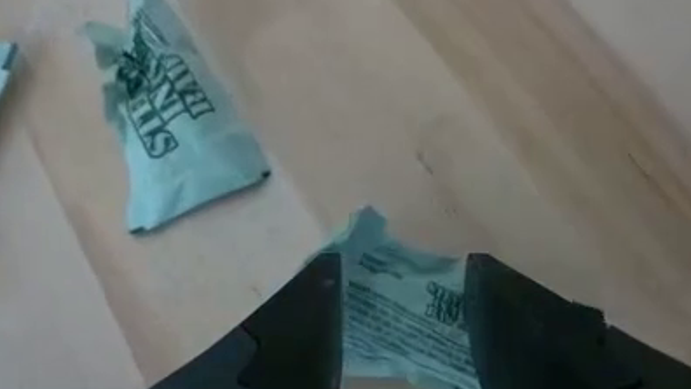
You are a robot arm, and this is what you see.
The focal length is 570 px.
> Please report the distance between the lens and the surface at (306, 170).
Around 12.4cm.
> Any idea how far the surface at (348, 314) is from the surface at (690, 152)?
Around 8.1cm, point to point.
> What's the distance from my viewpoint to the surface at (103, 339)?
The camera is 11.7cm from the surface at (103, 339).
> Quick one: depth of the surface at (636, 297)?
11.3cm.
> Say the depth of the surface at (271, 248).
12.0cm or so.
